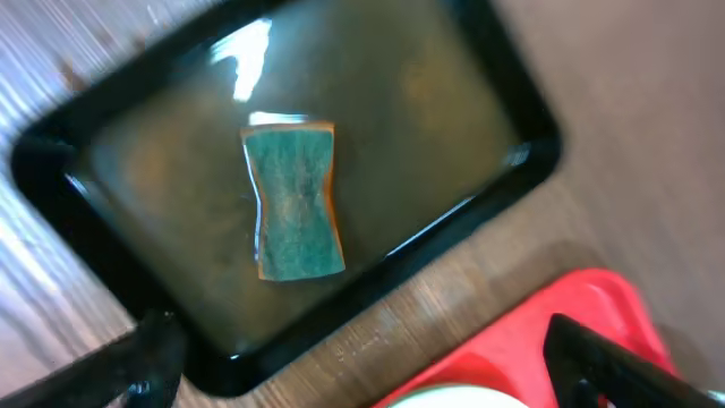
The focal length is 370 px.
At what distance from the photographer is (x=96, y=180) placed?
0.224 m

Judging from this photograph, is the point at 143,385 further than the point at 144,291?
No

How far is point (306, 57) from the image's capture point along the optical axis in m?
0.231

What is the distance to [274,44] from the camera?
228mm

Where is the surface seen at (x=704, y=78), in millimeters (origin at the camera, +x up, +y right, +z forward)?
(97, 260, 278)

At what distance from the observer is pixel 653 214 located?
287 mm

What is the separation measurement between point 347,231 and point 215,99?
118 millimetres

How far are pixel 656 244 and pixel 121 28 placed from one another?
409 millimetres

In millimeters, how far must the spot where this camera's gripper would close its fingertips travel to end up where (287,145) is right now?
136

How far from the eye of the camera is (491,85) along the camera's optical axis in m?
0.249

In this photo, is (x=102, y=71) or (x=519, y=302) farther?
(x=519, y=302)

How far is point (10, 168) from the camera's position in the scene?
204mm

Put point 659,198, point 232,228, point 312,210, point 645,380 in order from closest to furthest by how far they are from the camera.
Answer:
1. point 645,380
2. point 312,210
3. point 232,228
4. point 659,198

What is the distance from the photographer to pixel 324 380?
26.5cm

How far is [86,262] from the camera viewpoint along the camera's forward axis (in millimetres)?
206

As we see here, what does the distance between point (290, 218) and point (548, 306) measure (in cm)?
20.8

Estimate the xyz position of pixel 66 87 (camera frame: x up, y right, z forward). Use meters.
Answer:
(0.070, -0.178, 0.217)

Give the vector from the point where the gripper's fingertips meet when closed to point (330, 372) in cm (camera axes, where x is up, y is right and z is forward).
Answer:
(-8.7, -2.4, 16.9)

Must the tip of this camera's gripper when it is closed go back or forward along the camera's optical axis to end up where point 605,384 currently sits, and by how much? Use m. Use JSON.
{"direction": "back", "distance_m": 0.024}

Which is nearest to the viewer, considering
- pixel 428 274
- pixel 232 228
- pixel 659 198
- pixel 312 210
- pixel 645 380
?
pixel 645 380

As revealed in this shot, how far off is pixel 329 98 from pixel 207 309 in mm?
160

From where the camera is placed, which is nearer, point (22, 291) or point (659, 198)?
point (22, 291)

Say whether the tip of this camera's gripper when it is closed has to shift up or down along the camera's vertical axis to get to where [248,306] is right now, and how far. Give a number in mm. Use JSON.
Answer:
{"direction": "down", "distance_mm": 34}

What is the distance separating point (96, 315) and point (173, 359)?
0.196m

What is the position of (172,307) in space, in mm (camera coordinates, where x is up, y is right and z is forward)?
(-66, -124, 237)

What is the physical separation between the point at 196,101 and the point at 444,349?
9.56 inches

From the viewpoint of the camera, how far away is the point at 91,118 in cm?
21.7
